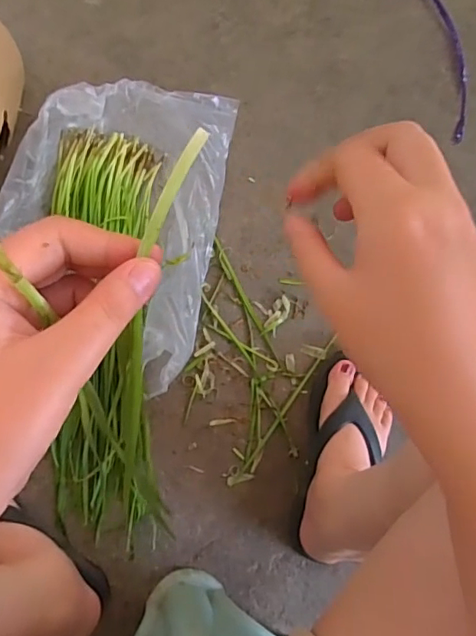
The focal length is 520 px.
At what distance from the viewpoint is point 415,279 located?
0.632ft

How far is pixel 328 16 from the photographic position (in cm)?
72.2

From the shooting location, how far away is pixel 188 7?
69.8 cm

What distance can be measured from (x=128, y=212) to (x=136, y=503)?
0.348 meters

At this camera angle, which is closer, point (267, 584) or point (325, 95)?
point (267, 584)

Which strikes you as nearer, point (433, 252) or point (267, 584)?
point (433, 252)

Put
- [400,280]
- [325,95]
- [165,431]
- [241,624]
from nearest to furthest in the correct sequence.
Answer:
[400,280]
[241,624]
[165,431]
[325,95]

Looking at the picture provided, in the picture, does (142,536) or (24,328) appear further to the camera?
(142,536)

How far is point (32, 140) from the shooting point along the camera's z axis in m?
0.575

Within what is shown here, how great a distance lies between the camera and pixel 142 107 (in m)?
0.635

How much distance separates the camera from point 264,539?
63.0 cm

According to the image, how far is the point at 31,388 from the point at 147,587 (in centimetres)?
50.4

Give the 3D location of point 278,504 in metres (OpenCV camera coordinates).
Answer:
(0.049, 0.223, 0.635)

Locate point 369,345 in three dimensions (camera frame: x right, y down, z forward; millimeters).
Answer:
(52, 11, 205)

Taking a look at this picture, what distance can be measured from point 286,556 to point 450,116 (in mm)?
620

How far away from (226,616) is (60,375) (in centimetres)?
48.7

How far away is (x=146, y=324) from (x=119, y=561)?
27.1 centimetres

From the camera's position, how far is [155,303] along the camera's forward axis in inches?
23.29

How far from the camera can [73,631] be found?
1.645ft

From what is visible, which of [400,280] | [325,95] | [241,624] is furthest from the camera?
[325,95]

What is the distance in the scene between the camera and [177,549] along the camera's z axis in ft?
2.023

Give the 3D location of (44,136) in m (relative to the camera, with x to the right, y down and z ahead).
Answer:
(-0.217, -0.203, 0.579)

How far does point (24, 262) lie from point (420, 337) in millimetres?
152
